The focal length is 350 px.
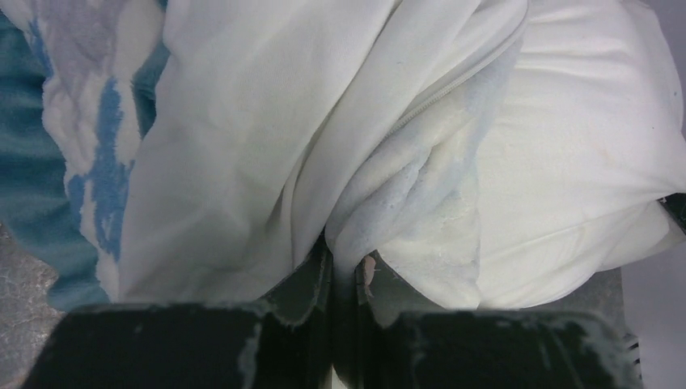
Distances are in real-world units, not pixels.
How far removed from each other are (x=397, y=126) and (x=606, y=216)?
0.723 ft

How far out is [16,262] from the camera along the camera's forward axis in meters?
0.213

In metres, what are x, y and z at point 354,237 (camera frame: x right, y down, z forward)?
(0.002, 0.013, 0.112)

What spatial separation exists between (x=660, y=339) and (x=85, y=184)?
861 mm

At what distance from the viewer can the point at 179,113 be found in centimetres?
11.3

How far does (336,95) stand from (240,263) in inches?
2.71

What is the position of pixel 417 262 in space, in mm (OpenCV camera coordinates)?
(27, 26, 136)

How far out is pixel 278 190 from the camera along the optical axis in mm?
123

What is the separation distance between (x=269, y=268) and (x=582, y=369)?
11.1 centimetres

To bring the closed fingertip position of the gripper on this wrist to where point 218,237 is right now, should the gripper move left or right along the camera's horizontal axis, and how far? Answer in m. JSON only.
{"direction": "left", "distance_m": 0.043}

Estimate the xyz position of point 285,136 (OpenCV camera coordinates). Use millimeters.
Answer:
(-21, -20, 118)

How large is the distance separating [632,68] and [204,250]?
28.7 cm

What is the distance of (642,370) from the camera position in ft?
2.124

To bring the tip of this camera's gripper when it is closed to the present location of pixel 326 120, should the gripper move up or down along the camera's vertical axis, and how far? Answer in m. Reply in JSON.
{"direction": "up", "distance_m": 0.044}

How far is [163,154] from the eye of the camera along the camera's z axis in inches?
4.51

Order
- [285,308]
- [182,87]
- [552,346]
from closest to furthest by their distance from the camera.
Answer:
[552,346]
[285,308]
[182,87]

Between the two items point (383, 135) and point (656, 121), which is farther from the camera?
point (656, 121)

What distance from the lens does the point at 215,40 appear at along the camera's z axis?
0.360ft

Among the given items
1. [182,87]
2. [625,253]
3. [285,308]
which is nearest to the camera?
[285,308]

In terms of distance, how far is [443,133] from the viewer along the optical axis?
0.410ft

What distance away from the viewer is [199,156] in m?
0.114

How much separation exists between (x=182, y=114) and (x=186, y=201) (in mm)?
28

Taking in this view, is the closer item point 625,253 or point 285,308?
point 285,308

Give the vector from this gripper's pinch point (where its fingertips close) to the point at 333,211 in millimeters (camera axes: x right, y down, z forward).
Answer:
(-3, -13, -31)

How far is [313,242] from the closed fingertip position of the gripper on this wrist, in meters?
0.031

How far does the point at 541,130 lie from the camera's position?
20.3 cm

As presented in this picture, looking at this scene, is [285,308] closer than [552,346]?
No
